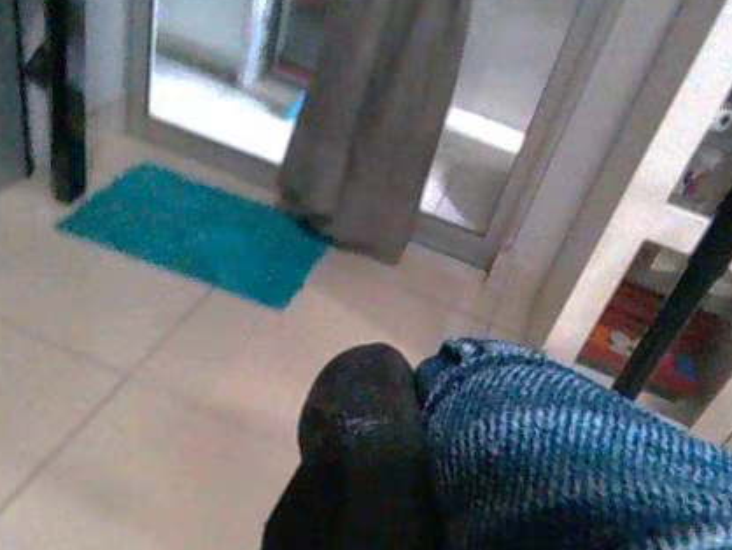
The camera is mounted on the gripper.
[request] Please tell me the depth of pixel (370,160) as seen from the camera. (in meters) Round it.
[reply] approximately 1.3m
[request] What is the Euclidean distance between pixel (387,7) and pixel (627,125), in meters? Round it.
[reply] approximately 0.4m
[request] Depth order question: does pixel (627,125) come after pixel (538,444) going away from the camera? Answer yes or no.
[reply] yes
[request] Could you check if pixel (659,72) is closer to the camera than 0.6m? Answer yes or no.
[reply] no
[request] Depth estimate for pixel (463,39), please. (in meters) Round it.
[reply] approximately 1.2m
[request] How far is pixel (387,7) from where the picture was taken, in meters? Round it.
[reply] approximately 1.2m
